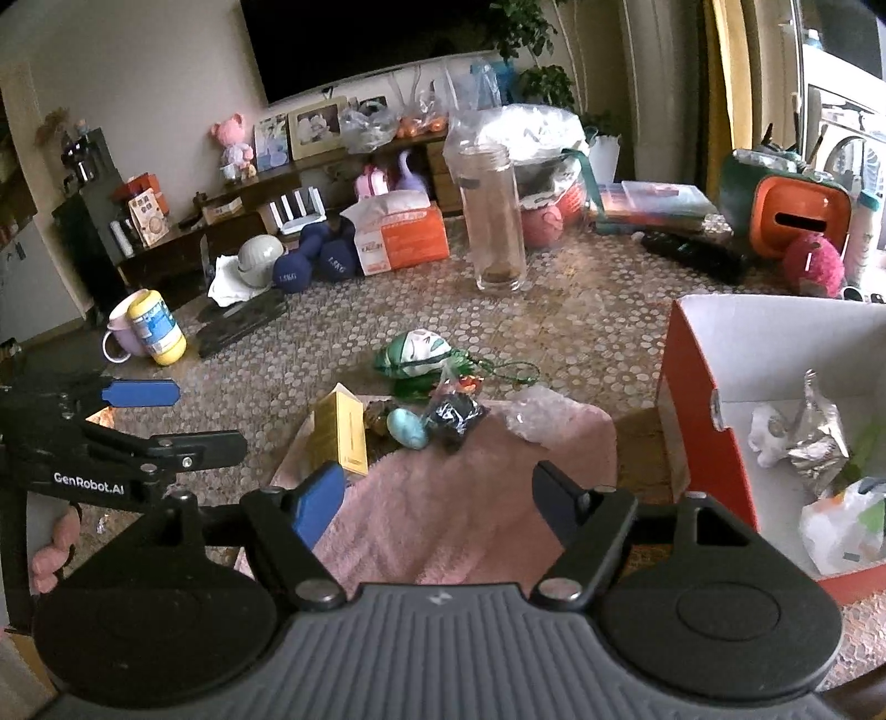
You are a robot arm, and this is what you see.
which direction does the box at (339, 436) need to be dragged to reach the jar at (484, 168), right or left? right
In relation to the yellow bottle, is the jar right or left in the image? right
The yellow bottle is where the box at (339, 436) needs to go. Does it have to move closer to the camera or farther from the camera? farther
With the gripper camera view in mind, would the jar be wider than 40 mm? yes
